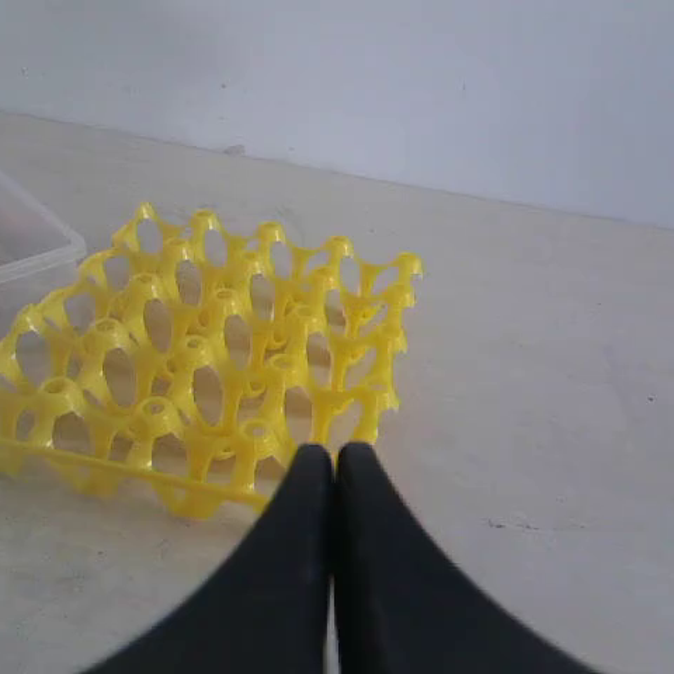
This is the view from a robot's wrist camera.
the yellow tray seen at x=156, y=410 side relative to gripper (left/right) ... Left.
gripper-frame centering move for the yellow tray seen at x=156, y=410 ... 8.4 cm left, then 8.7 cm down.
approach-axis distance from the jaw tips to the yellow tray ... 18.9 cm.
